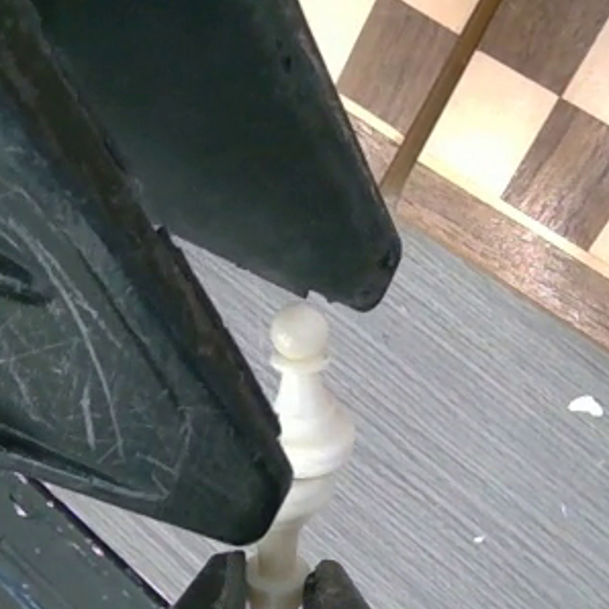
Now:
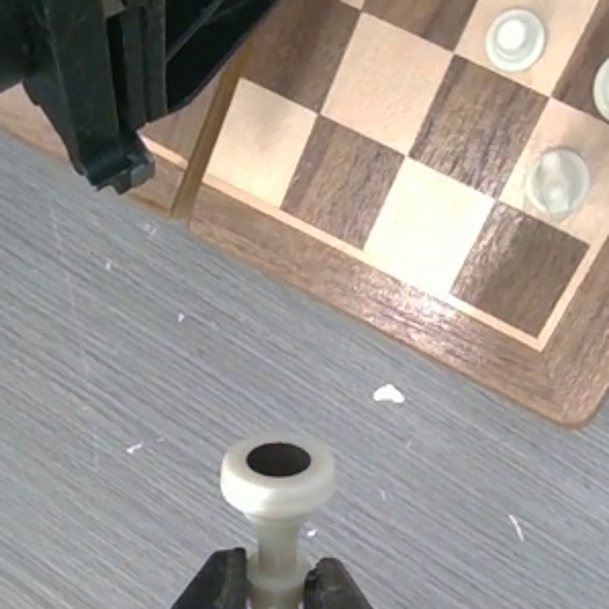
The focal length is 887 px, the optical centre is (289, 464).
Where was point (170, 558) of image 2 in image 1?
[324, 543]
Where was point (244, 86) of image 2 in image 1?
[479, 60]
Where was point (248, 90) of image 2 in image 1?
[483, 65]
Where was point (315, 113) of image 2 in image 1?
[556, 96]
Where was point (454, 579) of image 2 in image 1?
out of view
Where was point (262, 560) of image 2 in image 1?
on the gripper
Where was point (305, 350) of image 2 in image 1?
[500, 348]
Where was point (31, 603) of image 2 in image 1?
[176, 567]
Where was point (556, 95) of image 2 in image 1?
out of view
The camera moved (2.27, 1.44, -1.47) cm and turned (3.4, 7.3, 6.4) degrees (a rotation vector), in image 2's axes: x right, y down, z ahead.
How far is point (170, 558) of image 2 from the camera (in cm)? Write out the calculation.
Same point in image 1: (324, 543)
Lens distortion: small
Without the rotation = (324, 543) rotated by (-3.4, -7.3, -6.4) degrees = (222, 599)
Parallax in x = 222 − 170 = 52 px
Pixels from centre = 222 − 289 = -67 px
Depth = (focal length × move right − pixels from centre × move ahead) ÷ parallax = (887 × 2.27 − (-67) × (-1.47)) ÷ 52 = (2013.49 − 98.49) ÷ 52 = 1915 ÷ 52 = 36.8 cm
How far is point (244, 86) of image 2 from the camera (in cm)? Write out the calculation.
Same point in image 1: (479, 60)
Lens distortion: small
Without the rotation = (479, 60) rotated by (-3.4, -7.3, -6.4) degrees = (319, 116)
Parallax in x = 319 − 244 = 75 px
Pixels from centre = 319 − 289 = 30 px
Depth = (focal length × move right − pixels from centre × move ahead) ÷ parallax = (887 × 2.27 − 30 × (-1.47)) ÷ 75 = (2013.49 − (-44.1)) ÷ 75 = 2057.59 ÷ 75 = 27.4 cm
